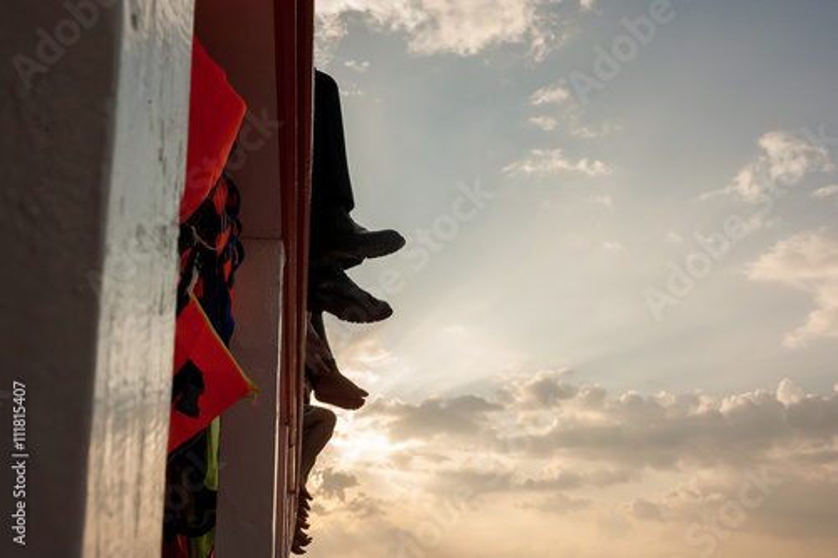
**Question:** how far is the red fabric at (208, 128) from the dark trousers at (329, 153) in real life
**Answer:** 4.5 ft or so.

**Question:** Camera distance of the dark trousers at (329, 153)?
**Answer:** That's 12.3 ft.

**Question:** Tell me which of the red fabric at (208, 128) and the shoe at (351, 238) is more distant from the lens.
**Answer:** It would be the shoe.

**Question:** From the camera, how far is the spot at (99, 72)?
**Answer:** That's 5.6 ft.

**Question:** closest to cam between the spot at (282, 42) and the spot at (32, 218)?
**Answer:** The spot at (32, 218) is closest.

